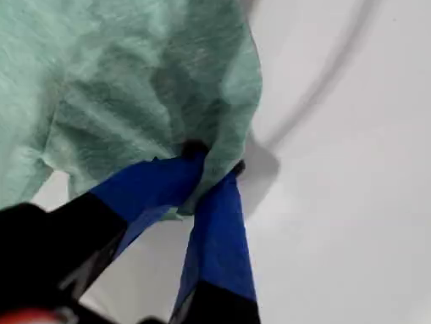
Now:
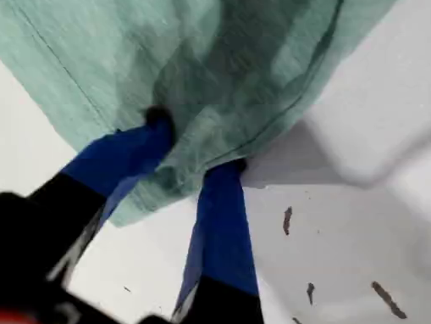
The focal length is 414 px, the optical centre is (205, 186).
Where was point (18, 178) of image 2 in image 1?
out of view
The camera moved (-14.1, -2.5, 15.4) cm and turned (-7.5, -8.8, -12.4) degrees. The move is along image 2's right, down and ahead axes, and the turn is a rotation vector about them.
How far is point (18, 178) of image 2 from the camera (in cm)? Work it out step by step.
Match in image 1: out of view, so can't triangulate
Estimated depth ≈ 20.9 cm
